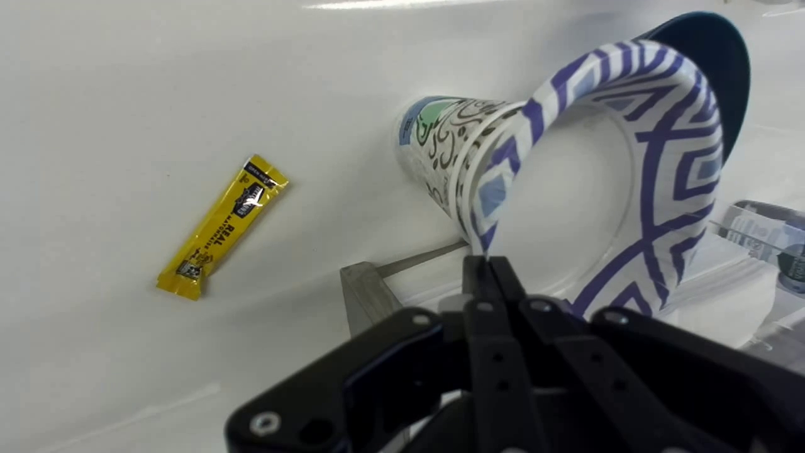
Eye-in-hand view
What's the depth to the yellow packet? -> Roughly 30.8 cm
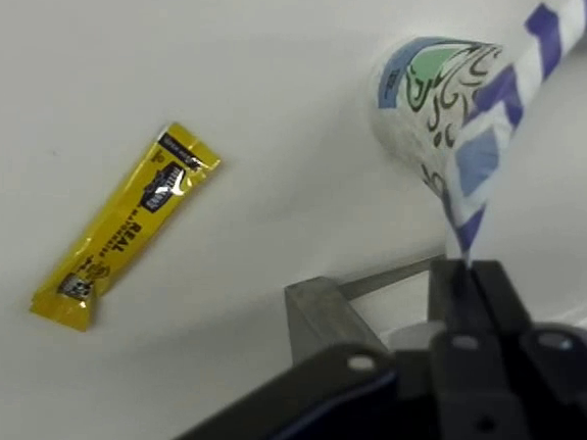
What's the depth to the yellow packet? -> Roughly 34.7 cm
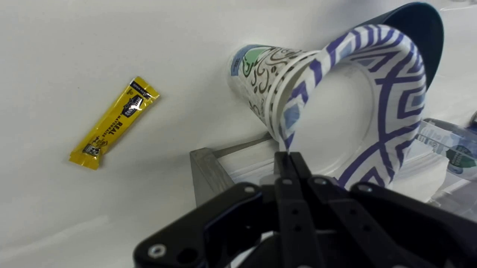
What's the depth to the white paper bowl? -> Roughly 23.3 cm
